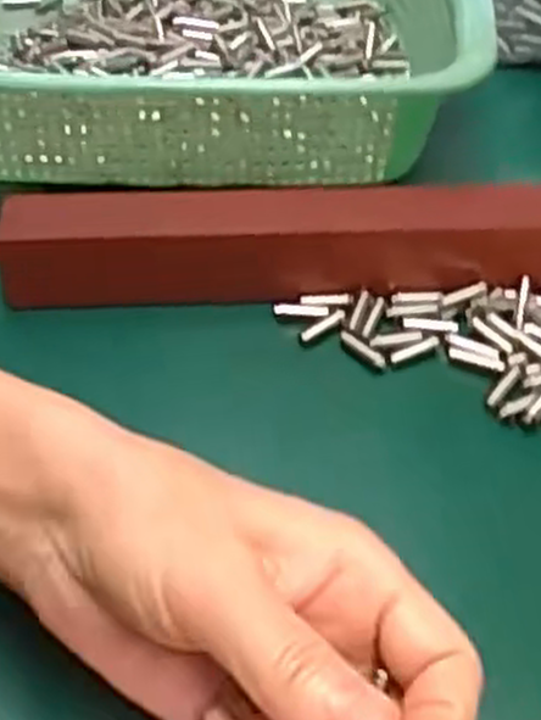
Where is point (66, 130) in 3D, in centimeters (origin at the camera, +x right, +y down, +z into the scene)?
(-8.5, -9.6, 39.6)

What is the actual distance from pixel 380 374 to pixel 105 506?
0.156 m

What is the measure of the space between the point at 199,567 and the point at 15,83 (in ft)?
0.710

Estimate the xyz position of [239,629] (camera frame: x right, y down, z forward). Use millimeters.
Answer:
(-6, 55, 223)

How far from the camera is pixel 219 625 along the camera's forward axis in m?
0.224

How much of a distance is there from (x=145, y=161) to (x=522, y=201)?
0.529 feet

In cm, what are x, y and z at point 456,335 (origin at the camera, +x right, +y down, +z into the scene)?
(7.2, -1.1, 38.1)

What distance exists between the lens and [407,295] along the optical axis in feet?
1.294

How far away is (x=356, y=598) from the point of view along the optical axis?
24.6cm

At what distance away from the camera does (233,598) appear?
22.6 cm

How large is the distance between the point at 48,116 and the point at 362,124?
0.507 ft

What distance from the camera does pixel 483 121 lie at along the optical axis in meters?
0.548

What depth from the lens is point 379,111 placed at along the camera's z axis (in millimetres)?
455

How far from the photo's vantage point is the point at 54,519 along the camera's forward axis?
259 millimetres

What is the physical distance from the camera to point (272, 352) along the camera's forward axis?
381mm

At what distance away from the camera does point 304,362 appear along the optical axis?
0.379 m
